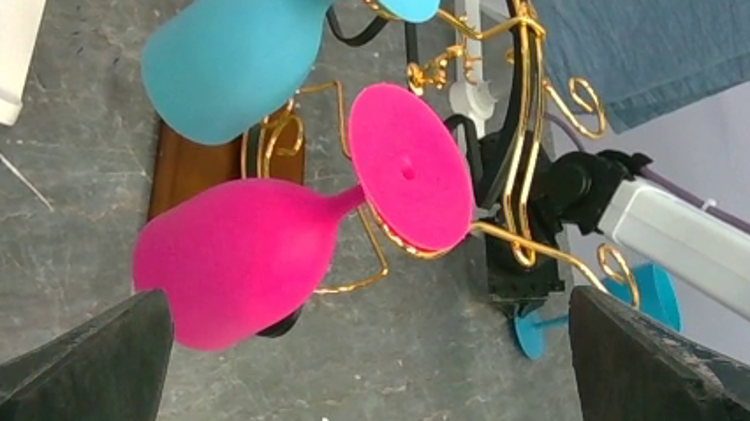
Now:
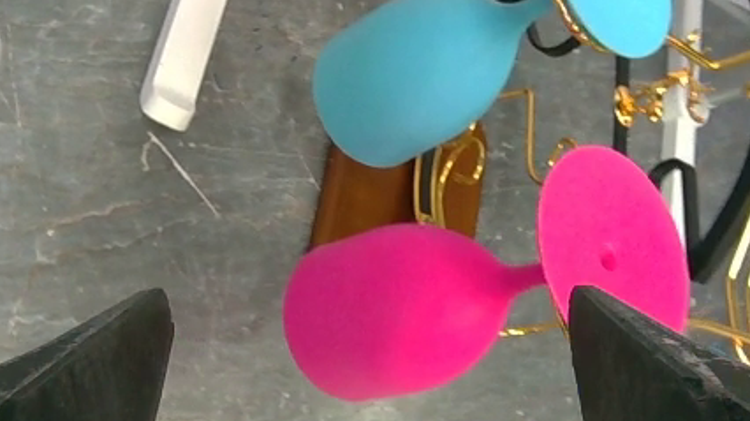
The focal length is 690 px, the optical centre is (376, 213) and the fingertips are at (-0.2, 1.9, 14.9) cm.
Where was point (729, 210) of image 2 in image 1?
[501, 147]
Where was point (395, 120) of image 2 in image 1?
[221, 96]
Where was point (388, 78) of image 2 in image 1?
[213, 56]
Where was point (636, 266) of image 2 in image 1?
[431, 177]
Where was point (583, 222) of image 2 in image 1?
[385, 144]
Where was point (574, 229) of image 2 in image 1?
[379, 150]
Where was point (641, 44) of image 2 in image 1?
[420, 13]
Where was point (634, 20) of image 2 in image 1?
out of view
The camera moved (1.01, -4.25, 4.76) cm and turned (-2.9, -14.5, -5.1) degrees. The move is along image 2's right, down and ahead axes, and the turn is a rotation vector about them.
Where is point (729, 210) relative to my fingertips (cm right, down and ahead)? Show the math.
Same point in image 1: (501, 147)
Lens distortion: small
With the camera's turn undone = (501, 147) rotated by (2.9, 14.5, 5.1) degrees = (703, 125)
Parallax in y = 125 - 210 = -85 px
Pixels from centre = 125 - 213 = -88 px
Depth = (focal length × move down - pixels from centre × move ahead) / parallax = (690 × (-4.25) - (-88) × 4.76) / (-85) = (-2932.5 - (-418.88)) / (-85) = -2513.62 / (-85) = 29.6 cm
Right of the camera = (x - centre x) × depth / focal length = (729 - 376) × 29.6 / 690 = 15.1 cm
Down from the camera = (y - centre y) × depth / focal length = (210 - 213) × 29.6 / 690 = -0.1 cm
Offset = (right, down, depth) - fingertips = (15.1, -0.1, 29.6) - (-0.2, 1.9, 14.9) = (15.3, -2.0, 14.7) cm
If I closed now, would that point be between the fingertips? no
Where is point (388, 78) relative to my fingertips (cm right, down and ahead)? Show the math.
Same point in image 1: (213, 56)
Lens distortion: small
With the camera's turn undone = (213, 56) rotated by (2.9, 14.5, 5.1) degrees = (405, 17)
Parallax in y = 17 - 78 = -61 px
Pixels from centre = 17 - 213 = -196 px
Depth = (focal length × move down - pixels from centre × move ahead) / parallax = (690 × (-4.25) - (-196) × 4.76) / (-61) = (-2932.5 - (-932.96)) / (-61) = -1999.54 / (-61) = 32.8 cm
Right of the camera = (x - centre x) × depth / focal length = (388 - 376) × 32.8 / 690 = 0.6 cm
Down from the camera = (y - centre y) × depth / focal length = (78 - 213) × 32.8 / 690 = -6.4 cm
Offset = (right, down, depth) - fingertips = (0.6, -6.4, 32.8) - (-0.2, 1.9, 14.9) = (0.8, -8.3, 17.9) cm
If I closed now, would that point be between the fingertips? no
